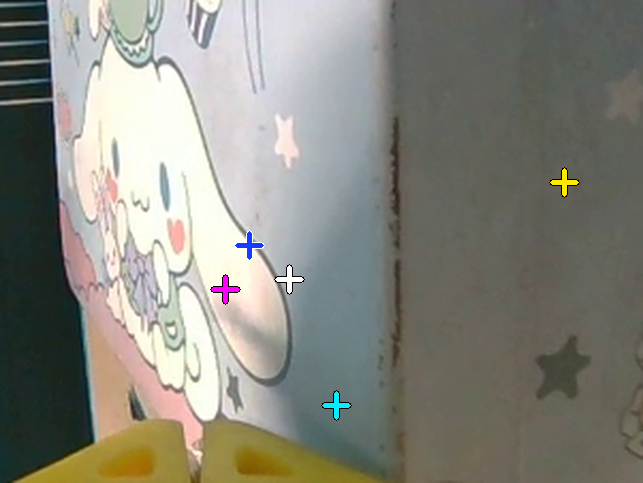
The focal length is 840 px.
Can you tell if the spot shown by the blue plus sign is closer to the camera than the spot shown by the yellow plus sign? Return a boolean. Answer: False
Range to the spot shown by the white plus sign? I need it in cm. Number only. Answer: 9.3
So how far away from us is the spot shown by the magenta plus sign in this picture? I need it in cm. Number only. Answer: 11.2
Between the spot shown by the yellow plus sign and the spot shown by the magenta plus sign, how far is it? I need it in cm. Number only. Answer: 4.8
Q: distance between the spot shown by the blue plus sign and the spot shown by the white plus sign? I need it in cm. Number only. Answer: 1.2
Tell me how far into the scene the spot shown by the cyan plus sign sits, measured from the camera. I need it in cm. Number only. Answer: 8.6
